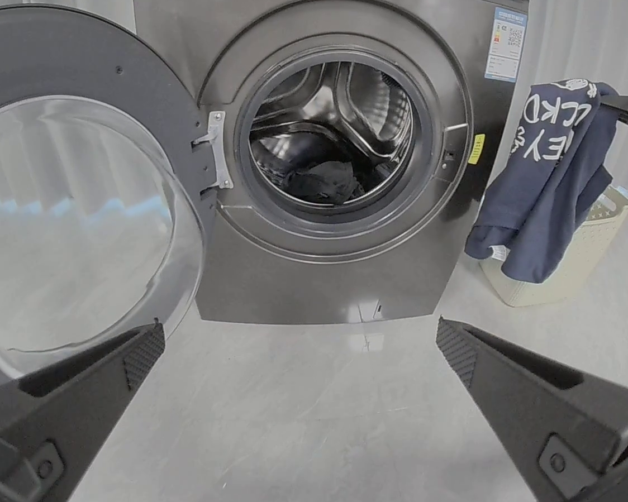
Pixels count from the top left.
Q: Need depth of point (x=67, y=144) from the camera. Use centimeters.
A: Maybe 19.0 centimeters.
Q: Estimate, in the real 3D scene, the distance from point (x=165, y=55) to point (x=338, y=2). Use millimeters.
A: About 250 millimeters apart.
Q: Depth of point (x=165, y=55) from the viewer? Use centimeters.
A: 30.6 centimeters.
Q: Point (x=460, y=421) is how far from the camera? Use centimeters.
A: Depth: 56.7 centimeters.
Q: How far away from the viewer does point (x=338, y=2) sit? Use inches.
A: The depth is 11.1 inches.
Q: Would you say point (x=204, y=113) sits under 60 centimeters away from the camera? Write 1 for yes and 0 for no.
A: 1
